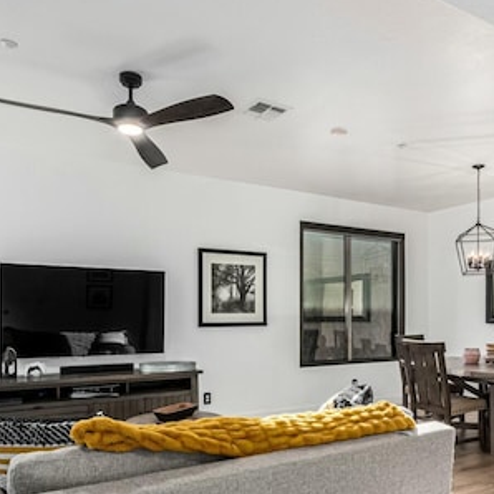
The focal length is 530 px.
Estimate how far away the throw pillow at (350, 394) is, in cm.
263.3
